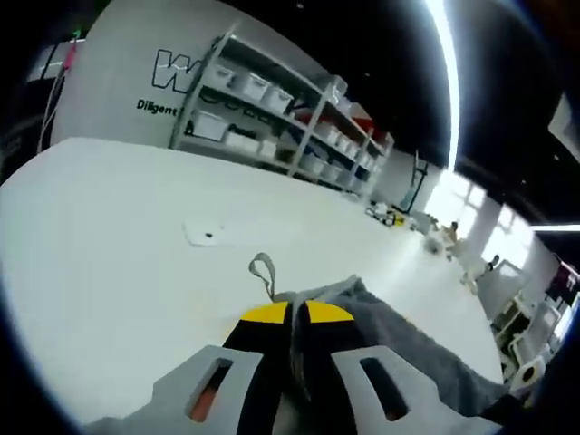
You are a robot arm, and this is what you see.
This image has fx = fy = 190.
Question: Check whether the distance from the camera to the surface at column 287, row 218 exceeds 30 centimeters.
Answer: Yes

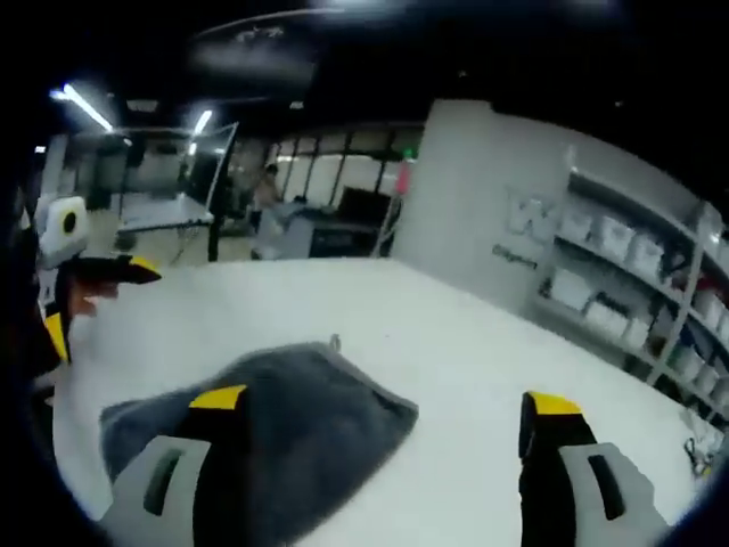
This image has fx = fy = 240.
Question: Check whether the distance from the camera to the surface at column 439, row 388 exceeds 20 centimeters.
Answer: Yes

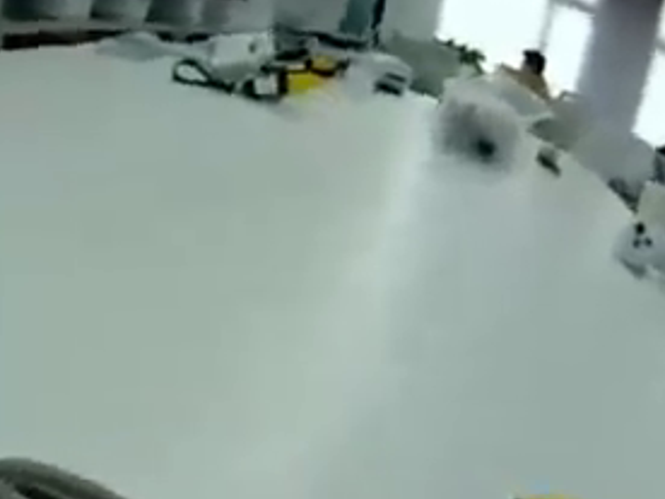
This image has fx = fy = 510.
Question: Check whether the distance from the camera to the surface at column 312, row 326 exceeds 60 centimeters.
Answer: No

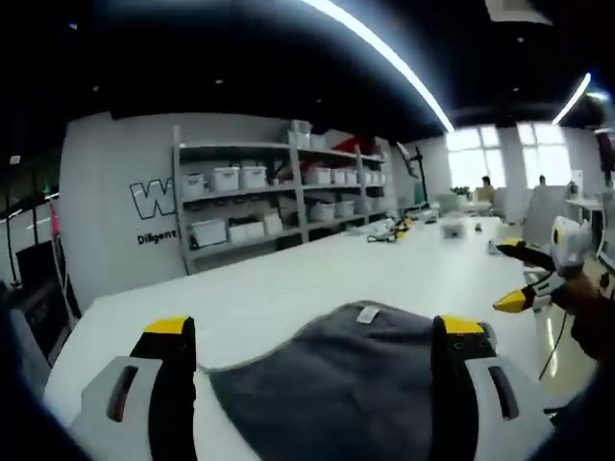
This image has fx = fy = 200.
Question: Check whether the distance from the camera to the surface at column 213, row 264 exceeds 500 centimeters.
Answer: No

